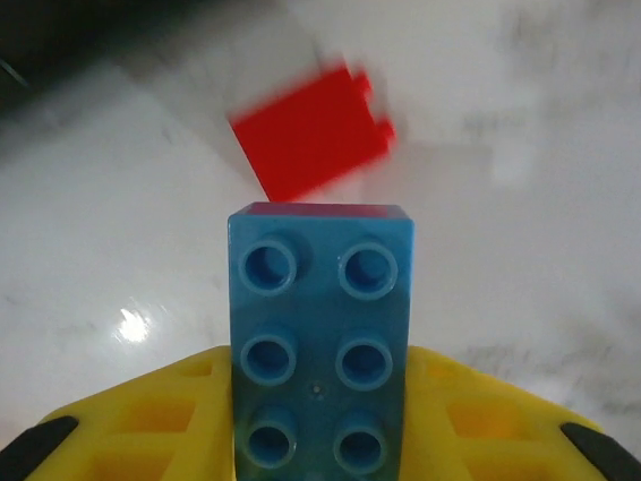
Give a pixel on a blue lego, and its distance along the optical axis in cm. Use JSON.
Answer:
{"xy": [321, 340], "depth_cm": 8.1}

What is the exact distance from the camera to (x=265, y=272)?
0.260 feet

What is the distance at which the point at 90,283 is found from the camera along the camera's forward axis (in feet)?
0.492

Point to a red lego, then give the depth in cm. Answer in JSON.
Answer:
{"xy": [313, 136], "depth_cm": 12.9}

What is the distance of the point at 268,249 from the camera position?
79mm

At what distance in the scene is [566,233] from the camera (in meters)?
0.144

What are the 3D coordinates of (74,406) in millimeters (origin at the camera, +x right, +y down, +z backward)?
(-39, 26, -69)

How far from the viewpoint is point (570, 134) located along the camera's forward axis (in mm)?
142

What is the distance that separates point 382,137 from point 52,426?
0.104 m

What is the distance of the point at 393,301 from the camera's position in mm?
80

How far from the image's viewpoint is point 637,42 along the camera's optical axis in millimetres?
140

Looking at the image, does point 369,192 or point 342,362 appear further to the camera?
point 369,192

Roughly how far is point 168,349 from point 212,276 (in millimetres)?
30

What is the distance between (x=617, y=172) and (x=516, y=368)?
7.1 centimetres

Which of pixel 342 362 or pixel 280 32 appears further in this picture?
pixel 280 32

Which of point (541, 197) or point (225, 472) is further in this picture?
point (541, 197)

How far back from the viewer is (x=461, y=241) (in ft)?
0.478

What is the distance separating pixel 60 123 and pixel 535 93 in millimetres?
157

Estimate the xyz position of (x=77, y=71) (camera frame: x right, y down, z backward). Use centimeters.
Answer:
(-6.7, -4.6, -11.9)
